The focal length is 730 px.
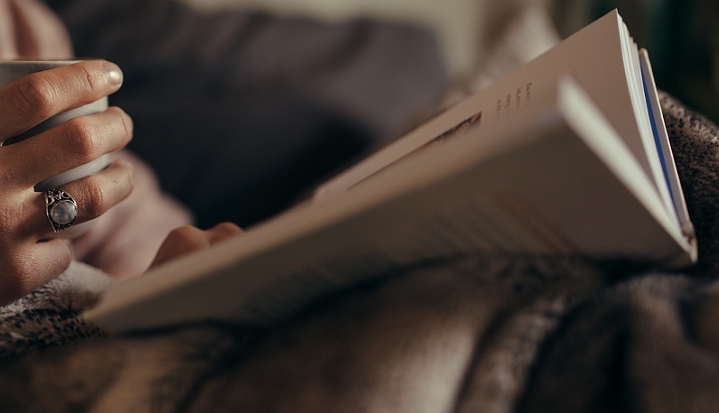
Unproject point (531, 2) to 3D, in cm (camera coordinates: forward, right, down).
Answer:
(196, 46, -55)

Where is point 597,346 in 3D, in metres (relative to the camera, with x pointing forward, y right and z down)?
(0.33, 0.10, 0.06)

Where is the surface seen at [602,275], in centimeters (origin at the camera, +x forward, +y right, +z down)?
(36, 12, 3)

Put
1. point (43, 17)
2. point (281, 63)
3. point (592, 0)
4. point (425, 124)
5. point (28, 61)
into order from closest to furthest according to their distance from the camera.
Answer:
point (28, 61) → point (425, 124) → point (43, 17) → point (281, 63) → point (592, 0)

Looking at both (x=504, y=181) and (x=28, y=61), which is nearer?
(x=504, y=181)

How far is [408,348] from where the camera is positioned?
0.32 m

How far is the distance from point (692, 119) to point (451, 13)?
1412 mm

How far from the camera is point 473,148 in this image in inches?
11.2

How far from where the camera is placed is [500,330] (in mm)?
339

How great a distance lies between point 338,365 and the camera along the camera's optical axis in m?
0.32

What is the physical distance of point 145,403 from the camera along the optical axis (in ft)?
1.10

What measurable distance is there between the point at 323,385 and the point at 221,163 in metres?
0.71

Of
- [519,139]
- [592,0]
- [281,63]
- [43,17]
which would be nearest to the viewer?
[519,139]

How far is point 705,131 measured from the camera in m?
0.48

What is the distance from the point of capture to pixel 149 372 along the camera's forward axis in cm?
35

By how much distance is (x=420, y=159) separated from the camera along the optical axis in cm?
33

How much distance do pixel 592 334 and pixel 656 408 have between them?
4cm

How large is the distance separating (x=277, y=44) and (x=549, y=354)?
37.0 inches

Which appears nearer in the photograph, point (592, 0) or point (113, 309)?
point (113, 309)

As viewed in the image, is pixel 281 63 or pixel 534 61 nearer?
pixel 534 61

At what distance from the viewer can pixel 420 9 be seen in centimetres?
179

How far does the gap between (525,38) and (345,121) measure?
1.10ft

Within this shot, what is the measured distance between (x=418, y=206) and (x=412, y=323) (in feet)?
0.18
